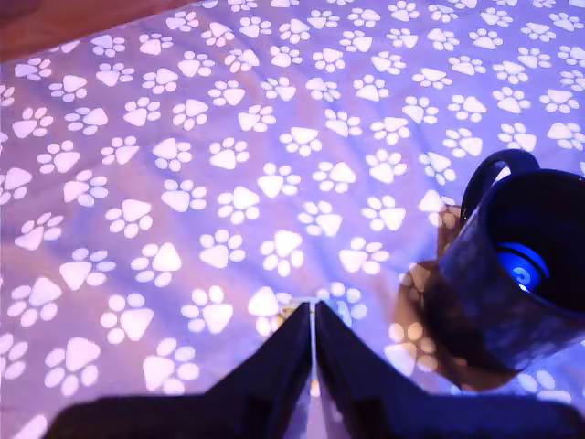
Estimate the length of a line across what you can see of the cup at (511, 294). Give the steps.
Actual span ~ 12.0 cm
Edge pixels: (481, 367), (563, 171)
Span in pixels = sqrt((563 - 481)**2 + (367 - 171)**2) = 212 px
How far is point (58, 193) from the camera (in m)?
0.308
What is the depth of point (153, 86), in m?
0.369
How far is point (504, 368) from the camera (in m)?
0.243
